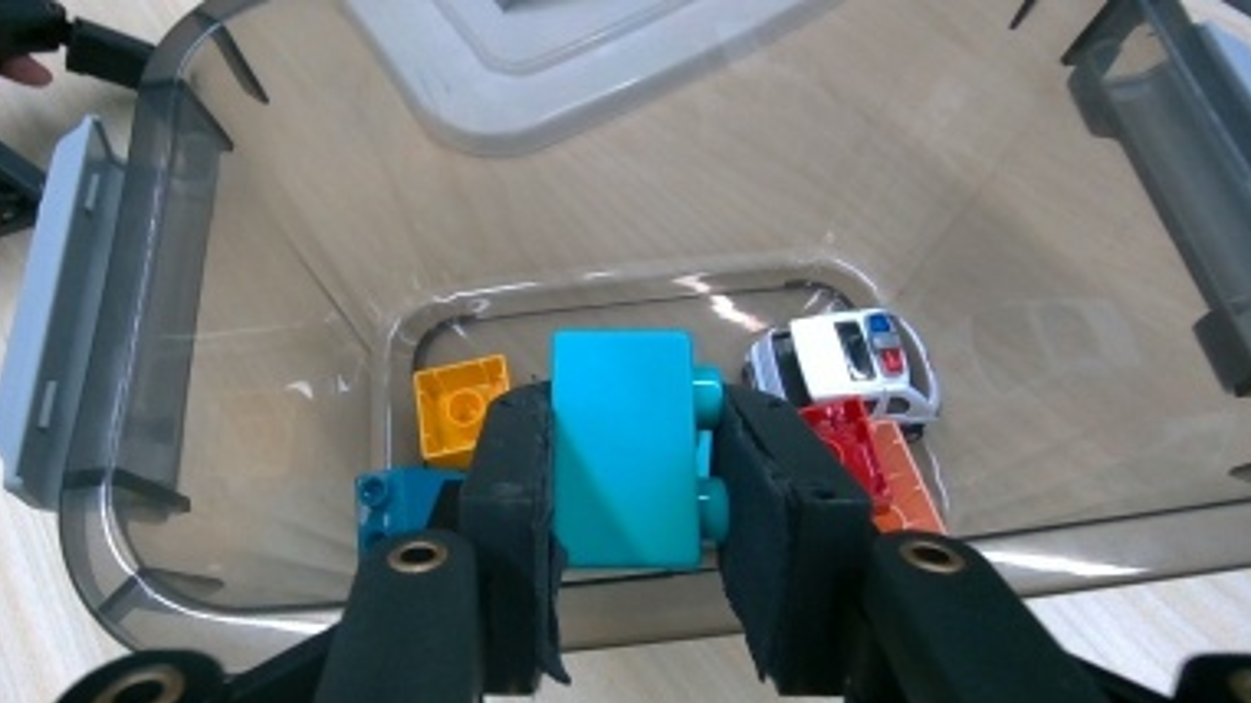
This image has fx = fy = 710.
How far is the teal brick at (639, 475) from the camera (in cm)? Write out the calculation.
Real size ≈ 3.5 cm
Endpoints: (636, 328), (641, 568)
Apparent size = √((641 − 636)² + (568 − 328)²) = 240 px
Depth = focal length × real size / apparent size = 710 × 3.5 / 240 = 10.4 cm
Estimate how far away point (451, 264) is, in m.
0.28
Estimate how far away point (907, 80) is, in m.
0.21
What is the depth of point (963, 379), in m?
0.25
